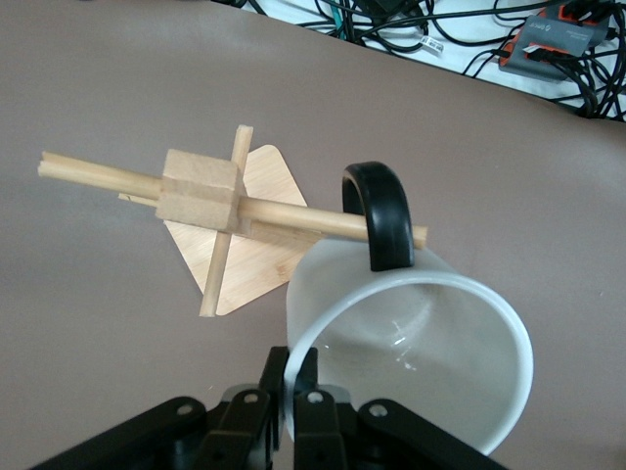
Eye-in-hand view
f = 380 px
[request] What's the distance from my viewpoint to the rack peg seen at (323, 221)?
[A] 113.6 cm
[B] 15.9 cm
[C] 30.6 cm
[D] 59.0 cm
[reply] B
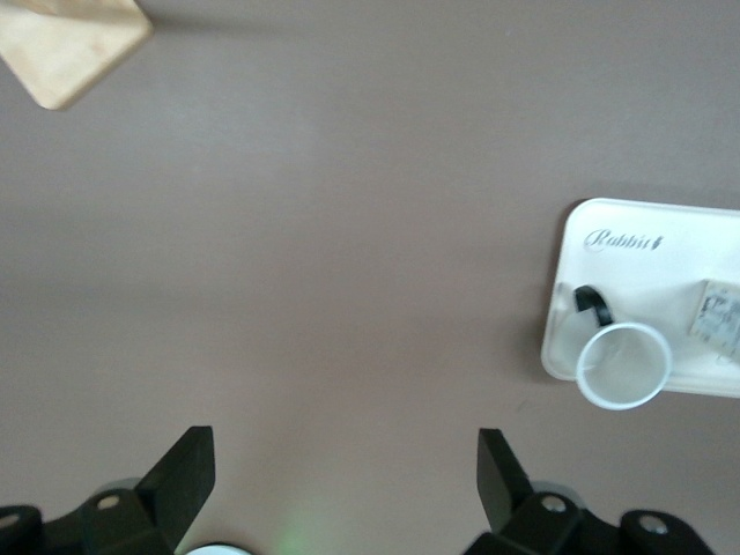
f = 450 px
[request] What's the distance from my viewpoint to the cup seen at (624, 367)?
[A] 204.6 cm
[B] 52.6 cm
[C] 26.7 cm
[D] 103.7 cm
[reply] B
